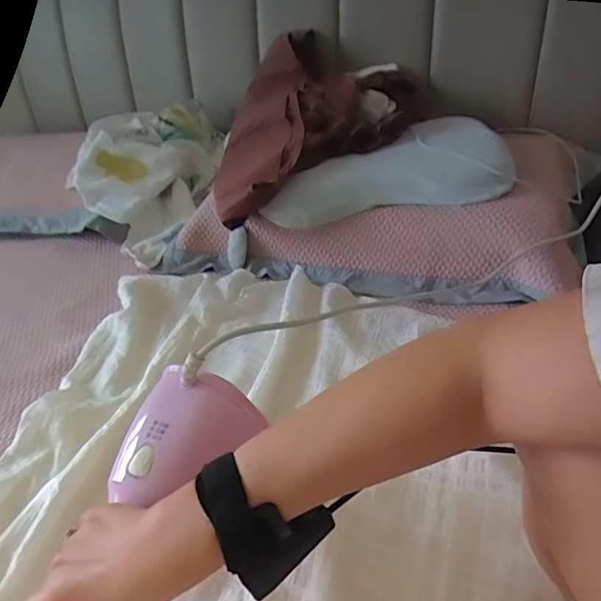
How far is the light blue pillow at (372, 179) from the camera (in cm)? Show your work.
Edge pixels: (260, 209), (516, 171)
Physical size ≈ 37.3 cm
Apparent size = √((516 - 260)² + (209 - 171)²) = 259 px
Focal length ≈ 480 px
Depth = focal length · physical size / apparent size = 480 · 37.3 / 259 = 69.1 cm
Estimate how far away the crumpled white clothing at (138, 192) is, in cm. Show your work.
Edge pixels: (209, 120), (122, 247)
Physical size ≈ 28.3 cm
Apparent size = √((209 - 122)² + (247 - 120)²) = 154 px
Depth = focal length · physical size / apparent size = 480 · 28.3 / 154 = 88.2 cm
